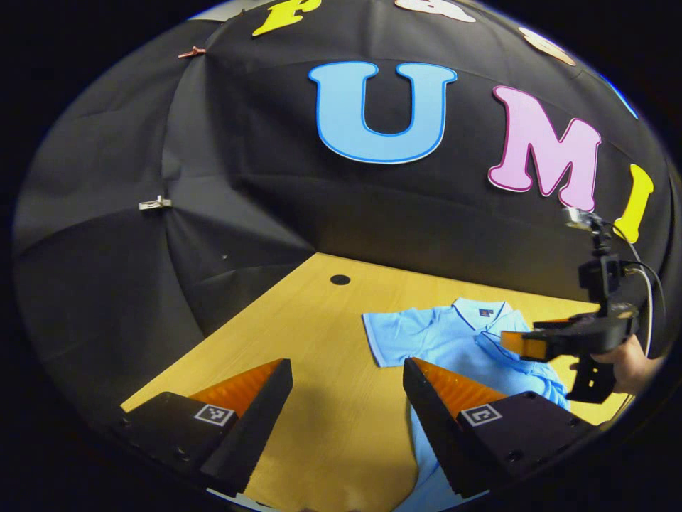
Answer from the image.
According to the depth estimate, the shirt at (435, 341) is thirty-seven centimetres from the camera.
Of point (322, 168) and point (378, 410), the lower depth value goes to point (378, 410).
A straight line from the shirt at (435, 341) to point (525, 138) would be fifty-three centimetres long.
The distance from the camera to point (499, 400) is six centimetres.
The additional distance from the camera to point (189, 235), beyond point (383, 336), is sixteen centimetres.
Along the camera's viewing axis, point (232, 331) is thirty-eight centimetres out.
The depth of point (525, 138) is thirty centimetres.
